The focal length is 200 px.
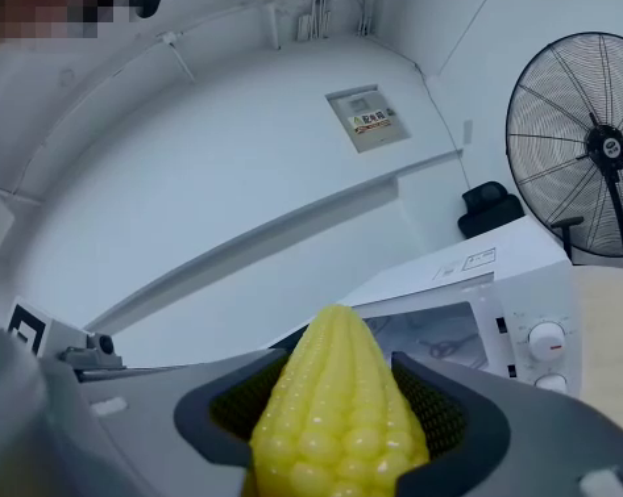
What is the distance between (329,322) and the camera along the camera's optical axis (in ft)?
0.386

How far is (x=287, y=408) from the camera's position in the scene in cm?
7.3

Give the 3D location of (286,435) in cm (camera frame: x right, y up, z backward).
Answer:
(-1.3, -7.3, -6.1)

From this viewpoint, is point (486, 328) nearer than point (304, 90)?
Yes

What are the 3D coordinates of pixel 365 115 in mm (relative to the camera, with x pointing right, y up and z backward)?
(372, 1003, -1301)

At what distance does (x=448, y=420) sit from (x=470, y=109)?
179.8 cm

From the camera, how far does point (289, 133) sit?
125.4cm

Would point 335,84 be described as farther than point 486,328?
Yes

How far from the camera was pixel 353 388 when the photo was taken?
7.9 cm

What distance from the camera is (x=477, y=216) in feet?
3.437

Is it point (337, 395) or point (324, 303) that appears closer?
point (337, 395)

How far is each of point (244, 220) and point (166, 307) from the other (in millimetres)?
869

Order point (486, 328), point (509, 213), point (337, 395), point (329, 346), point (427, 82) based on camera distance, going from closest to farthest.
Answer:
point (337, 395)
point (329, 346)
point (486, 328)
point (509, 213)
point (427, 82)

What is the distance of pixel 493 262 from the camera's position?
0.186m

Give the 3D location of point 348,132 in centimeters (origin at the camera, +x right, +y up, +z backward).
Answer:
(23.7, 81.8, -127.4)

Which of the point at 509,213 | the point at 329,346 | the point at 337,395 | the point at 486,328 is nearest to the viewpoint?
the point at 337,395

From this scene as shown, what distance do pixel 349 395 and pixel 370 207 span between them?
1358 mm

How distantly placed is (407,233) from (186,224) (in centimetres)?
147.6

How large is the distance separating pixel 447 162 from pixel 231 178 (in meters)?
1.527

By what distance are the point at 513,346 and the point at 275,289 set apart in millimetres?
1231

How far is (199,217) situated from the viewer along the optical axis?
1201 millimetres

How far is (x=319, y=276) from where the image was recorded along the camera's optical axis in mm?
1278

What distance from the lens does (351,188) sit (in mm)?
1223
